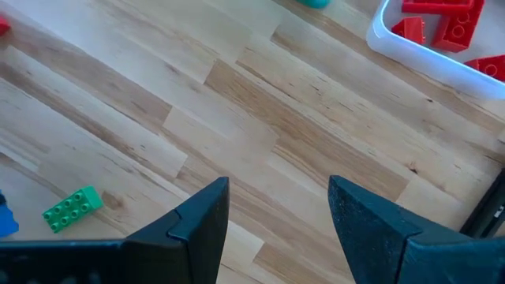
A grasp on the green block at pixel (83, 202) requires a jaw opening of about 31 mm.
The photo places the green block at pixel (83, 202) at a depth of 324 mm.
